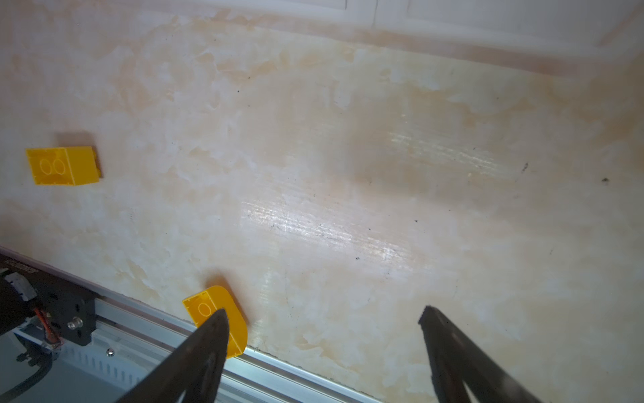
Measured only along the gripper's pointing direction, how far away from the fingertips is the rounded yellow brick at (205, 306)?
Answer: 0.077 meters
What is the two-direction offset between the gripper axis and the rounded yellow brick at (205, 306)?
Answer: left by 0.105 meters / down by 0.088 meters
